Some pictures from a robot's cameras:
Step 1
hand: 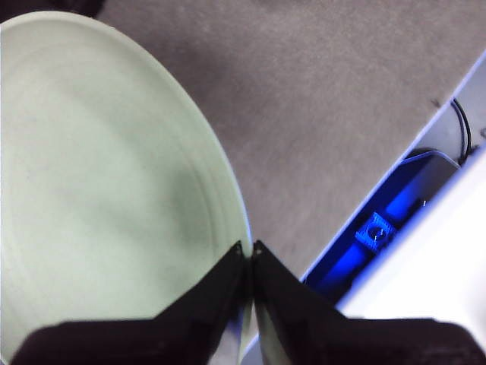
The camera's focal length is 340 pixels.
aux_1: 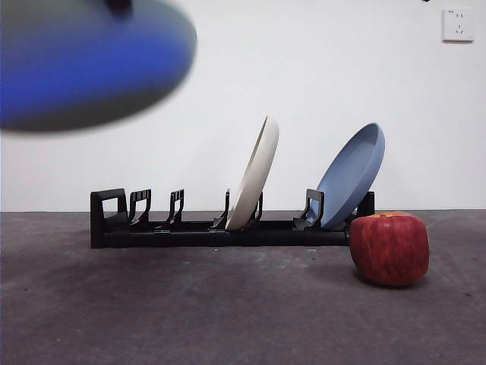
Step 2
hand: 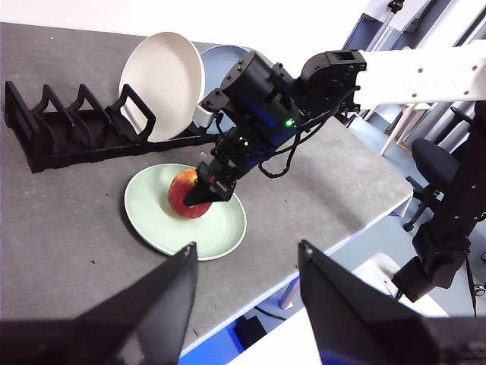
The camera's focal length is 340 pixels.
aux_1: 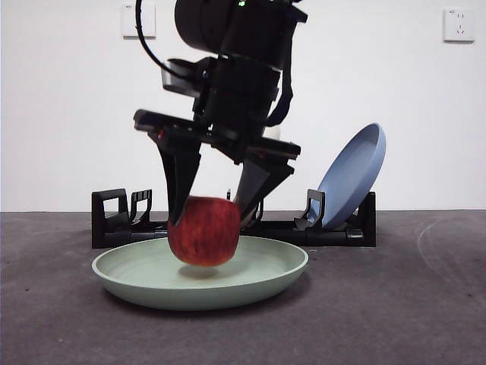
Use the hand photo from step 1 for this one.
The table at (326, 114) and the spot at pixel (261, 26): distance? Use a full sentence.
The Euclidean distance from the table at (326, 114) to the spot at pixel (261, 26) measures 11 cm.
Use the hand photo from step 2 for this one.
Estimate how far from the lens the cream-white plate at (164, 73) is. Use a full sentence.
The distance between the lens and the cream-white plate at (164, 73) is 65 cm.
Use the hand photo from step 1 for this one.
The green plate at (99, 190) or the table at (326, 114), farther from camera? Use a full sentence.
Of the green plate at (99, 190) and the table at (326, 114), the camera is farther from the table.
